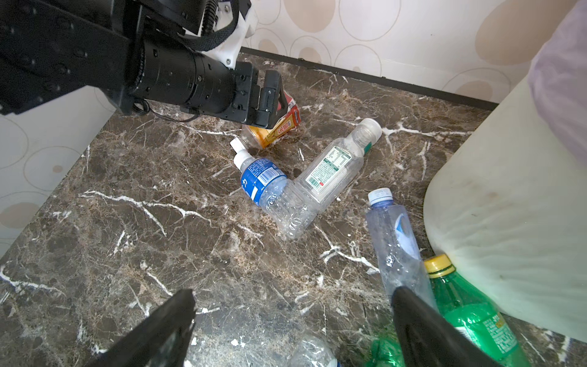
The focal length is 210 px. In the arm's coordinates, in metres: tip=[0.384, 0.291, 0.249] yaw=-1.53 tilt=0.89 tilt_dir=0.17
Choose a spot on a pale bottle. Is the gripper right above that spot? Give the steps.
Pale bottle: at (395, 242)
Spot straight below the gripper: (316, 284)
Gap right in the image ≈ 0.105 m
Gap up in the image ≈ 0.046 m
Image right, in the arm's axes = (cos(yaw), sin(yaw)) = (cos(-1.53), sin(-1.53)) = (0.041, -0.999)
Image up, in the arm's axes = (-sin(yaw), cos(yaw)) = (0.999, 0.041)
Move = gap right * image right + gap up * image up = 0.105 * (0.041, -0.999) + 0.046 * (0.999, 0.041) = (0.050, -0.103) m
New position = tip + move = (0.384, 0.291) + (0.050, -0.103) = (0.434, 0.188) m
Length of the move = sqrt(0.050^2 + (-0.103)^2) = 0.114 m
Lined up (within 0.02 m)? 0.114 >= 0.02, so no
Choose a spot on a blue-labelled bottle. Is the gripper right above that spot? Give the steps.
Blue-labelled bottle: at (270, 190)
Spot straight below the gripper: (316, 284)
Gap right in the image ≈ -0.057 m
Gap up in the image ≈ 0.117 m
Image right, in the arm's axes = (cos(yaw), sin(yaw)) = (cos(-1.53), sin(-1.53)) = (0.041, -0.999)
Image up, in the arm's axes = (-sin(yaw), cos(yaw)) = (0.999, 0.041)
Move = gap right * image right + gap up * image up = -0.057 * (0.041, -0.999) + 0.117 * (0.999, 0.041) = (0.115, 0.062) m
New position = tip + move = (0.384, 0.291) + (0.115, 0.062) = (0.499, 0.353) m
Length of the move = sqrt(0.115^2 + 0.062^2) = 0.131 m
Lined up (within 0.02 m)? 0.131 >= 0.02, so no
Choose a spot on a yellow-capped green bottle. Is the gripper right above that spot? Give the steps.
Yellow-capped green bottle: at (470, 311)
Spot straight below the gripper: (316, 284)
Gap right in the image ≈ 0.170 m
Gap up in the image ≈ -0.026 m
Image right, in the arm's axes = (cos(yaw), sin(yaw)) = (cos(-1.53), sin(-1.53)) = (0.041, -0.999)
Image up, in the arm's axes = (-sin(yaw), cos(yaw)) = (0.999, 0.041)
Move = gap right * image right + gap up * image up = 0.170 * (0.041, -0.999) + (-0.026) * (0.999, 0.041) = (-0.019, -0.171) m
New position = tip + move = (0.384, 0.291) + (-0.019, -0.171) = (0.365, 0.120) m
Length of the move = sqrt((-0.019)^2 + (-0.171)^2) = 0.172 m
Lined up (within 0.02 m)? 0.172 >= 0.02, so no
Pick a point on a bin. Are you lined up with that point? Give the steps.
Bin: at (508, 206)
Spot straight below the gripper: (316, 284)
Gap right in the image ≈ 0.158 m
Gap up in the image ≈ 0.053 m
Image right, in the arm's axes = (cos(yaw), sin(yaw)) = (cos(-1.53), sin(-1.53)) = (0.041, -0.999)
Image up, in the arm's axes = (-sin(yaw), cos(yaw)) = (0.999, 0.041)
Move = gap right * image right + gap up * image up = 0.158 * (0.041, -0.999) + 0.053 * (0.999, 0.041) = (0.059, -0.156) m
New position = tip + move = (0.384, 0.291) + (0.059, -0.156) = (0.443, 0.135) m
Length of the move = sqrt(0.059^2 + (-0.156)^2) = 0.167 m
Lined up (within 0.02 m)? 0.167 >= 0.02, so no
